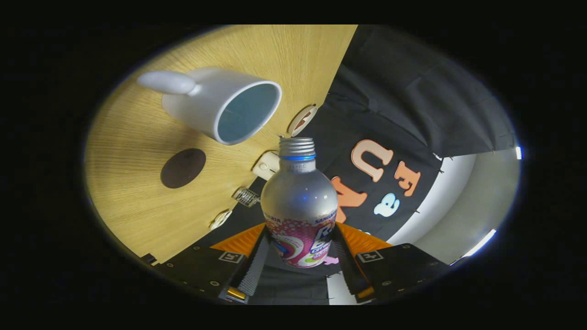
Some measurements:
[request] need distance the pink printed label at (301, 239) to the point at (276, 196)
Use a full sentence.
[reply] Measured point to point, the pink printed label at (301, 239) and the point at (276, 196) are 0.050 m apart.
